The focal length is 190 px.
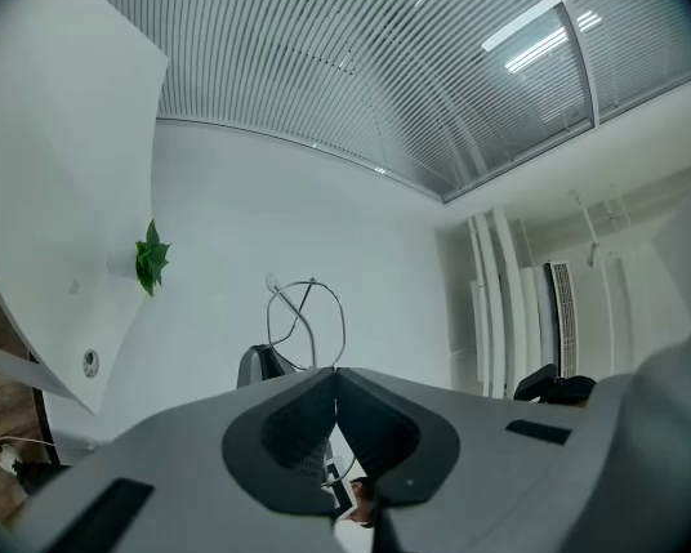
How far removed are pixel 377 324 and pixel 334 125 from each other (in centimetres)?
96.2

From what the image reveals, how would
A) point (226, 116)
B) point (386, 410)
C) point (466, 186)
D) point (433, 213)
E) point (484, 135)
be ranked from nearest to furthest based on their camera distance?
point (386, 410)
point (226, 116)
point (484, 135)
point (466, 186)
point (433, 213)

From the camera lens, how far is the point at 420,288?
1294 millimetres

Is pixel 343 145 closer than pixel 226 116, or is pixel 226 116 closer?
pixel 226 116

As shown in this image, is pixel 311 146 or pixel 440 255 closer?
pixel 311 146

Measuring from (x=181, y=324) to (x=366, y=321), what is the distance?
32.01 inches

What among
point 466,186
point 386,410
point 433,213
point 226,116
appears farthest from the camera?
point 433,213

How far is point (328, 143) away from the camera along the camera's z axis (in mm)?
755

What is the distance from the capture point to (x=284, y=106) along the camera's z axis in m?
0.550

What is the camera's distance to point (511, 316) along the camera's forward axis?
113.0cm

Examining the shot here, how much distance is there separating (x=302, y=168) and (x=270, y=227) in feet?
1.086

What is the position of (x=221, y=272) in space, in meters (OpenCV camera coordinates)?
(-0.468, -0.013, 0.657)

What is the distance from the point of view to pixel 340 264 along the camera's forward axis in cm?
96.6

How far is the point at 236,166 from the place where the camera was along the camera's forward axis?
2.417 ft

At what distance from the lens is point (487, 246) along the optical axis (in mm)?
1253

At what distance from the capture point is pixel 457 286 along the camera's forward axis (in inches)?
62.83

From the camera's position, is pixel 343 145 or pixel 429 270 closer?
pixel 343 145

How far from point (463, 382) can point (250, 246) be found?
1.880 m

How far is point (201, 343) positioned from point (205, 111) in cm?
86.0

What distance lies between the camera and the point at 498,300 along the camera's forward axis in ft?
3.874

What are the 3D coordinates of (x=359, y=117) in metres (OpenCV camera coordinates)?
(0.056, -0.622, 0.633)

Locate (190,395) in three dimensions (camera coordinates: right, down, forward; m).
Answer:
(-0.538, 0.419, 0.508)

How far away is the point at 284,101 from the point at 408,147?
57.6 cm
